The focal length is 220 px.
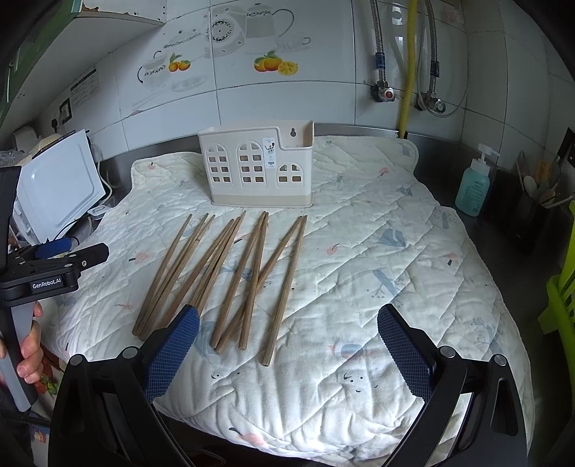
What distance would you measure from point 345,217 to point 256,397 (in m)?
0.289

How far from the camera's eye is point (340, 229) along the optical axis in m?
0.326

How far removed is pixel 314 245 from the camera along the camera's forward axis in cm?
30.0

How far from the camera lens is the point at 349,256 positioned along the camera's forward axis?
279mm

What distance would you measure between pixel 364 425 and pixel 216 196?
1.345ft

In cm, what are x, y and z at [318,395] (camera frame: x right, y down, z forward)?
(2.6, 12.4, 15.0)

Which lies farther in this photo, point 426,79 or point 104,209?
point 104,209

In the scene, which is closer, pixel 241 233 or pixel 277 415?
pixel 277 415

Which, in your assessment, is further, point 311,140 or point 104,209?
point 104,209

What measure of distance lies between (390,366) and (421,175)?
1.697ft

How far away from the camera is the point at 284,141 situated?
1.180 ft

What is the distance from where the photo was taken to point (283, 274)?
262 millimetres

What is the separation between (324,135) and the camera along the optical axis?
1.530ft

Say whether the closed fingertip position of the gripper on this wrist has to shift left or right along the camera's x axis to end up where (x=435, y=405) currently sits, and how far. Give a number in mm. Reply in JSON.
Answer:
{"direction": "right", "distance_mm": 41}

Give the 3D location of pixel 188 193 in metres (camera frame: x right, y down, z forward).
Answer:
(-0.223, -0.115, 0.458)

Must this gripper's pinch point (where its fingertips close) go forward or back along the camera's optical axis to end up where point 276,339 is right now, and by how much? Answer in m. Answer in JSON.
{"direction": "forward", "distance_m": 0.069}

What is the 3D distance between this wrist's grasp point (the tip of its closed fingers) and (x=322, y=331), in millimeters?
92

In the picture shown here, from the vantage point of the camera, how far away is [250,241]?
0.308 metres

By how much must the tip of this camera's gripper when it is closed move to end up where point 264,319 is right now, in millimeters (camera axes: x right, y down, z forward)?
(-24, 40, 88)

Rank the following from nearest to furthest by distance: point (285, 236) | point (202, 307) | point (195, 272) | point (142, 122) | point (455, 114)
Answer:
1. point (202, 307)
2. point (195, 272)
3. point (285, 236)
4. point (455, 114)
5. point (142, 122)

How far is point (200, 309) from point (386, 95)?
1.644 feet

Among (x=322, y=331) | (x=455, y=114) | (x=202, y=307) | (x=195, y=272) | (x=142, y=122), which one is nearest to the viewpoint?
(x=322, y=331)

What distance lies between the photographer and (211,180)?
37.7 centimetres

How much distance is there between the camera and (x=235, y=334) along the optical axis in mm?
203

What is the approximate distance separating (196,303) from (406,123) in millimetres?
571

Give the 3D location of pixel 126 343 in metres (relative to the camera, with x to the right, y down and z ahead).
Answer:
(-0.184, 0.115, 0.186)

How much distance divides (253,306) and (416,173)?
1.732 ft
